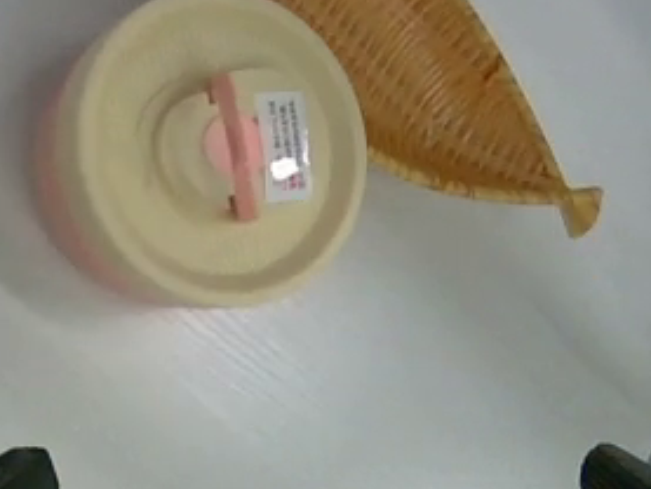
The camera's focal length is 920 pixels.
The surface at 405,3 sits 18.2 in from the camera.
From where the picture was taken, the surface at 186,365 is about 15.6 in away.
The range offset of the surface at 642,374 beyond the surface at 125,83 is 9.5 in.
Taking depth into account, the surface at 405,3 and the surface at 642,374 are 10.7 in apart.
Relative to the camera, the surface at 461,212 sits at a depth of 19.4 in.
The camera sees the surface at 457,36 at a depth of 18.4 in.
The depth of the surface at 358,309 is 17.7 in.
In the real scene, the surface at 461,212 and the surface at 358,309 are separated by 3.3 in, point to point.
